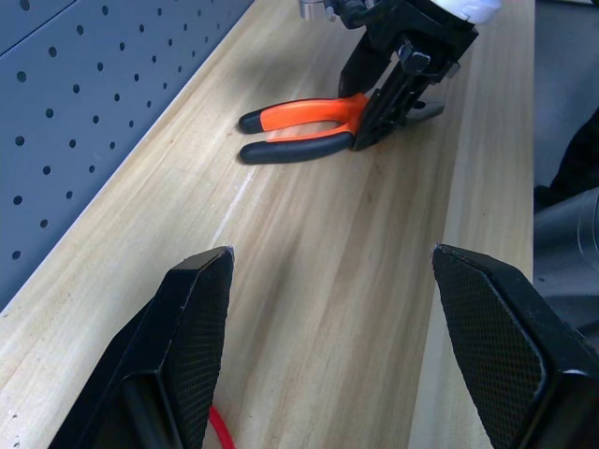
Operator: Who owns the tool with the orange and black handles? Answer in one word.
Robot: Unknown
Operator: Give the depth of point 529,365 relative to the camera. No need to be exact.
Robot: 0.06 m
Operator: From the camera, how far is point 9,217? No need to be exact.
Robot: 0.21 m
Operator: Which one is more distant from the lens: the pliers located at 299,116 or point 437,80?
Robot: The pliers located at 299,116
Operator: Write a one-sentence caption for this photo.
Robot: A robot's gripper reaches over a workbench beside a pegboard while another black gripper is at a hand tool.
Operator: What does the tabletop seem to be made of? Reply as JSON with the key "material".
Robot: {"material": "wood"}
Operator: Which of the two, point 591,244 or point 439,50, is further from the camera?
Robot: Point 591,244
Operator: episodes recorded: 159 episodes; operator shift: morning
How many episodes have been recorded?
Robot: 159 episodes
